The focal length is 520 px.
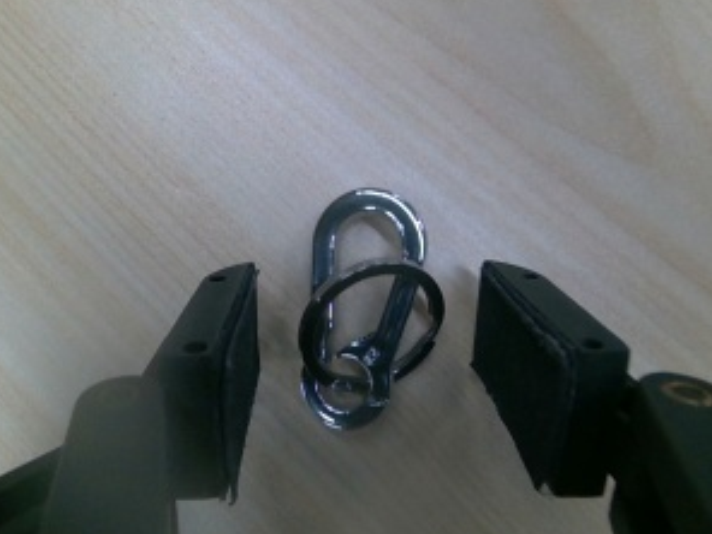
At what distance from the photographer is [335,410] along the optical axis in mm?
111

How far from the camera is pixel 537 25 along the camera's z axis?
12.1cm

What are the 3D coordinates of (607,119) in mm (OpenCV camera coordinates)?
(56, -33, 120)

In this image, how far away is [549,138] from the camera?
11.9 centimetres

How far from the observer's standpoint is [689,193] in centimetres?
12.0

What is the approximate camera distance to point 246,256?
113 millimetres

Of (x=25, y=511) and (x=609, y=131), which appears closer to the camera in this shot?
(x=25, y=511)

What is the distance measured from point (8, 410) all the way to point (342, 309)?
76mm

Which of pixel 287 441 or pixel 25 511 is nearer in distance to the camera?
pixel 25 511

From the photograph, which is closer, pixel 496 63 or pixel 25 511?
pixel 25 511

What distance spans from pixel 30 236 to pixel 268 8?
7.4cm

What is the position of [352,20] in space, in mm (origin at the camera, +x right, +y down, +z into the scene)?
(-1, -56, 118)

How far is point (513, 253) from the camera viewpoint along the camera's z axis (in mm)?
117

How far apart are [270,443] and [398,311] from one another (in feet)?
0.13

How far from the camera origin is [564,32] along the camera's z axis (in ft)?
0.40

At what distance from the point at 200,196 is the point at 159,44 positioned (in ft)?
0.12

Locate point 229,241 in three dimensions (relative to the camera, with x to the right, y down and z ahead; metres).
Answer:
(-0.028, -0.006, 0.113)

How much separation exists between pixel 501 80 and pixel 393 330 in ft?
0.20

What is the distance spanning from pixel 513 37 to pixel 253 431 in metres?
0.10

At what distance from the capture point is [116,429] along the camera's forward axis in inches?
2.26

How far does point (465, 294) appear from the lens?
115mm
